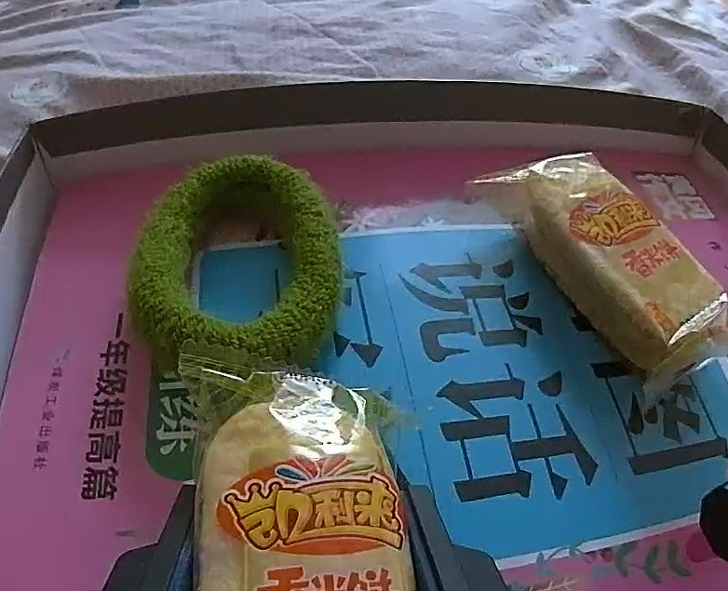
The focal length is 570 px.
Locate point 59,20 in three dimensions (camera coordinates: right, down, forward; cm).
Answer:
(-21.1, -20.5, 33.8)

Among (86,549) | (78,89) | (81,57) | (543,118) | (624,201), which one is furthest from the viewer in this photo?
(81,57)

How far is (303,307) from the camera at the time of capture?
0.489 feet

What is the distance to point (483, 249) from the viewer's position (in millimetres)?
192

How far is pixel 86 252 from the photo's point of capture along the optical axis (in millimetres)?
182

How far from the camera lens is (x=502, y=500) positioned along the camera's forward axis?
13.2 centimetres

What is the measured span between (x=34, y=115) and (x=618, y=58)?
32.7 centimetres

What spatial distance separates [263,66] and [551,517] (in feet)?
0.79

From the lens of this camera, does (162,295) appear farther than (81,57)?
No

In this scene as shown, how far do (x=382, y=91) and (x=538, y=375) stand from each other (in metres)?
0.12

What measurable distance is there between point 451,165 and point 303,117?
2.39 inches

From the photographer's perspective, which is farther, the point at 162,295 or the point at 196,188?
the point at 196,188

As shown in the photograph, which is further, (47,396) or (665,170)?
(665,170)

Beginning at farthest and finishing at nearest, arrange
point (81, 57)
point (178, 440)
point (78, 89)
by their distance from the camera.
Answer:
1. point (81, 57)
2. point (78, 89)
3. point (178, 440)

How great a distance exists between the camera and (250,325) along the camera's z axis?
0.14m

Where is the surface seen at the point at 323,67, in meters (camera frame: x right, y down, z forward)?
(-0.018, -0.114, 0.271)

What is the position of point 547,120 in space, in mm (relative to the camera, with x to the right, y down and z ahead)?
(80, -76, 231)

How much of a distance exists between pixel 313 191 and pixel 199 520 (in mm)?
112

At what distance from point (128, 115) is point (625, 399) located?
0.20 m

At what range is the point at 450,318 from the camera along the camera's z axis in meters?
0.17

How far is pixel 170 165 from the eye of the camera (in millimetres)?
212

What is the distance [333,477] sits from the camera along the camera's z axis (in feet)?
0.33

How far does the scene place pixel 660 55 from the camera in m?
0.32
